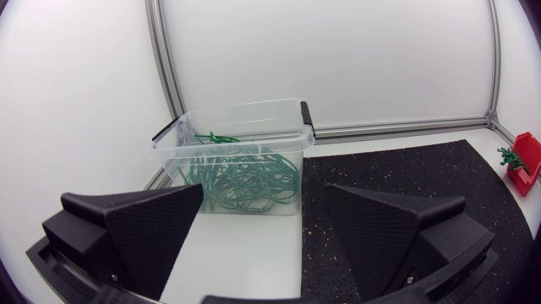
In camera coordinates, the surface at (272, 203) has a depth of 32.6 cm.
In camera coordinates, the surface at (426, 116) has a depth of 49.3 cm.
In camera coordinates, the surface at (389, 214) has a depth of 5.0 cm.
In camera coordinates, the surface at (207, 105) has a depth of 59.3 cm.
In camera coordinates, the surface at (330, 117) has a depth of 55.9 cm.
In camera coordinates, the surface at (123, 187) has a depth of 35.6 cm.
